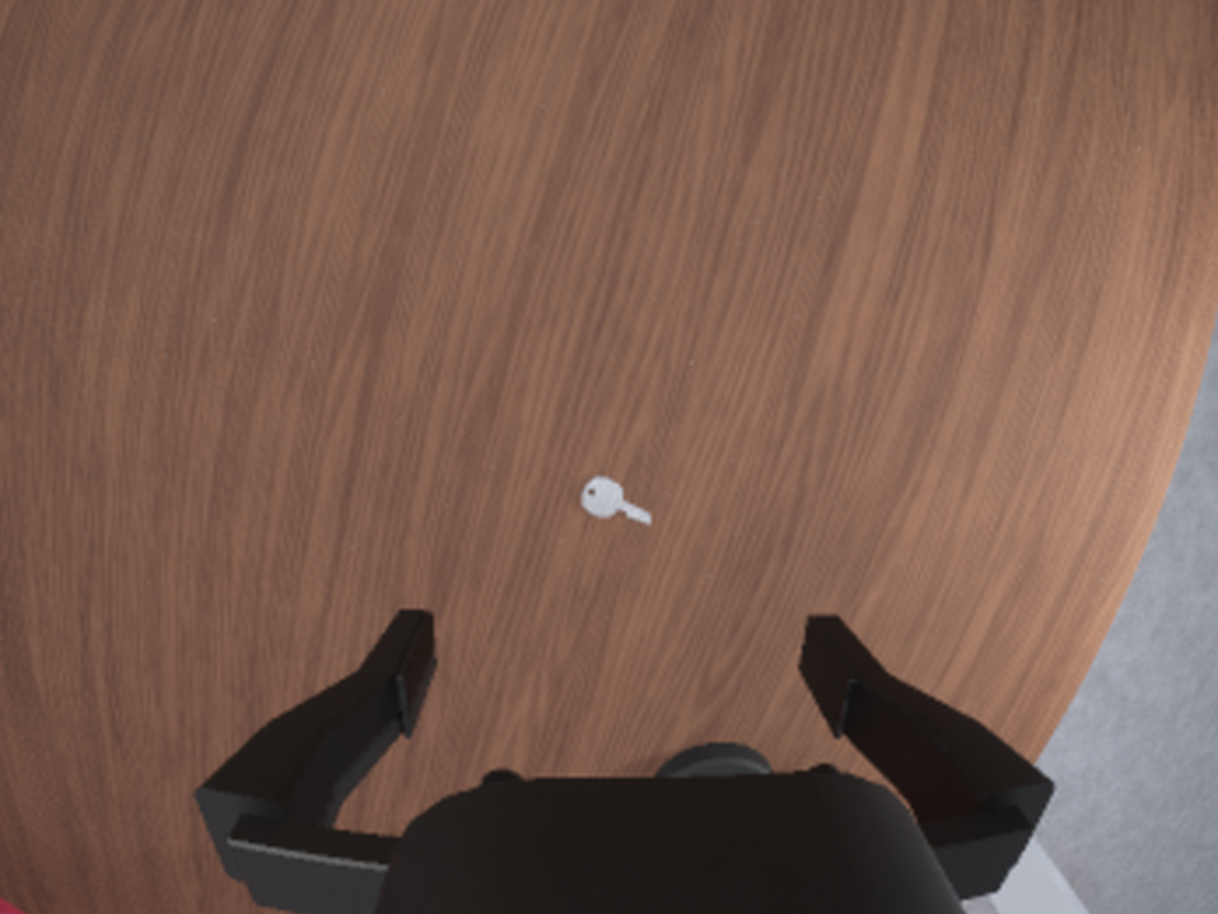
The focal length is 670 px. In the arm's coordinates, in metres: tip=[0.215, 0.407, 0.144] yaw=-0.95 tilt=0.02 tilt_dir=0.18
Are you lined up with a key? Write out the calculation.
Key: pixel (610, 499)
Where the gripper would land: (593, 433)
Gap right in the image ≈ 0.010 m
Gap up in the image ≈ -0.036 m
Image right, in the arm's axes = (cos(yaw), sin(yaw)) = (cos(-0.95), sin(-0.95)) = (0.582, -0.813)
Image up, in the arm's axes = (-sin(yaw), cos(yaw)) = (0.813, 0.582)
Move = gap right * image right + gap up * image up = 0.010 * (0.582, -0.813) + (-0.036) * (0.813, 0.582) = (-0.023, -0.029) m
New position = tip + move = (0.215, 0.407) + (-0.023, -0.029) = (0.192, 0.378) m
Length of the move = sqrt((-0.023)^2 + (-0.029)^2) = 0.037 m
Lined up (within 0.02 m)? 0.037 >= 0.02, so no
